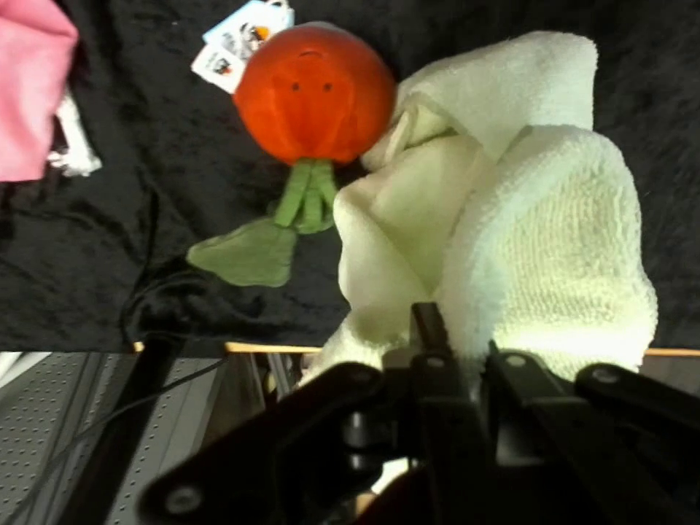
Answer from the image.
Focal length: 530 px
Checking: how far is the red plush radish located at [316, 95] from my camera right now? Give it in millimeters. Roughly is fine. 266
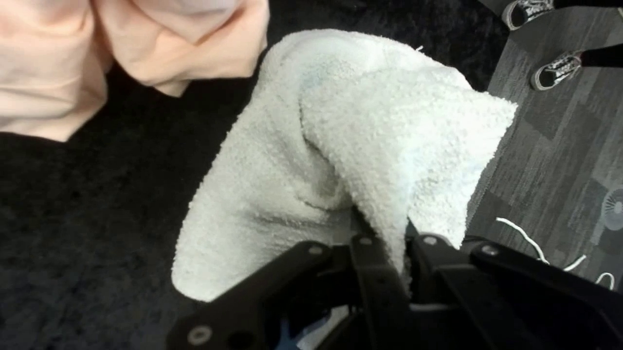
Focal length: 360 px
Checking: how far is point [153, 306] from my camera right now? Give it in millimeters. Roughly is fine. 219
